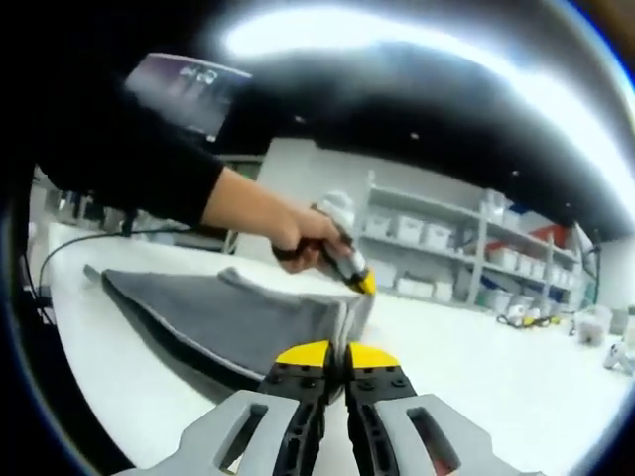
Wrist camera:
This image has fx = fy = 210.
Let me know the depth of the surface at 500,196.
Roughly 2.377m.
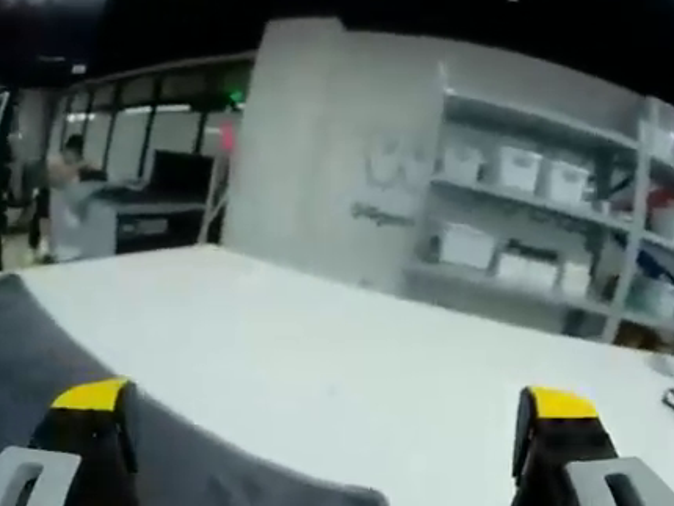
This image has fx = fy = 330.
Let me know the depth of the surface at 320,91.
Roughly 2.910m.
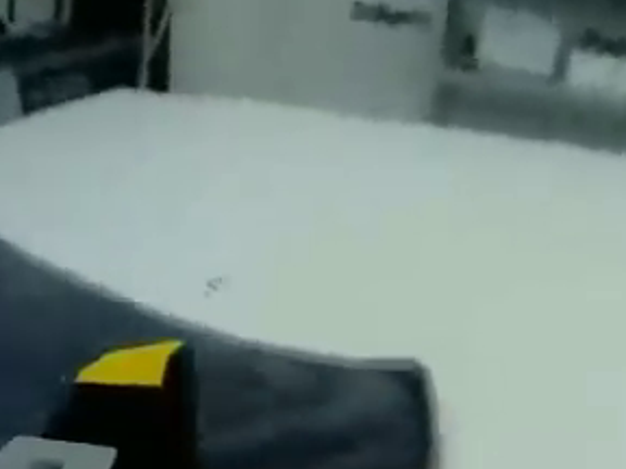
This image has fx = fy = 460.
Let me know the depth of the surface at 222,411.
Roughly 0.271m.
